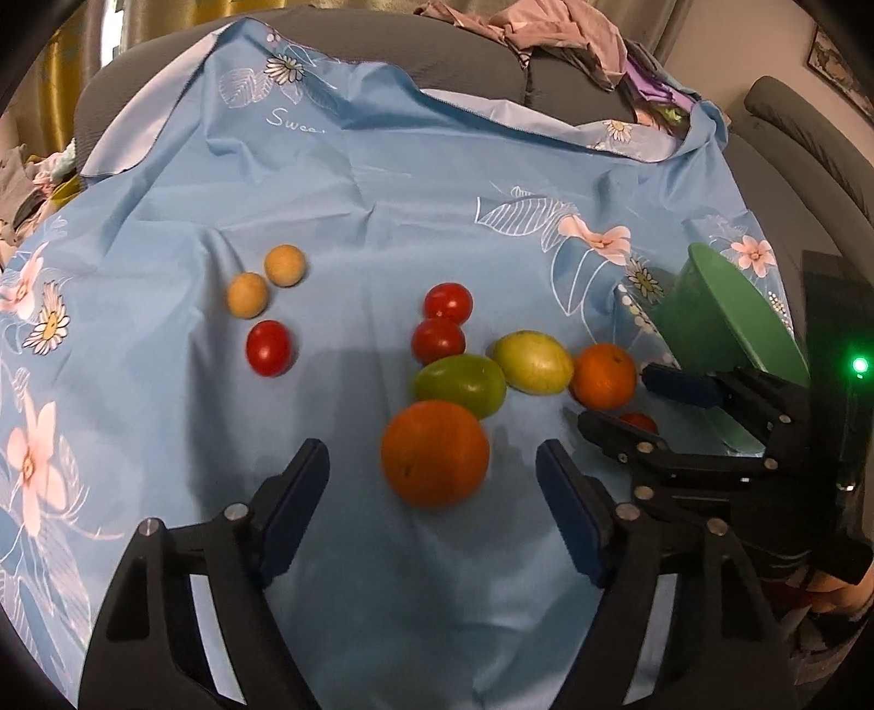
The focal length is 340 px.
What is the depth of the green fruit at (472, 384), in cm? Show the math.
Physical size ≈ 4.3 cm
Edge pixels: (421, 369), (506, 395)
Size in pixels = √((506 − 421)² + (395 − 369)²) = 89 px
Distance = focal length × physical size ÷ size in pixels = 340 × 4.3 ÷ 89 = 16.4 cm
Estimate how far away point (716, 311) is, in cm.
16.5
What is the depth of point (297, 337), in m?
0.178
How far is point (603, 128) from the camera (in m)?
0.436
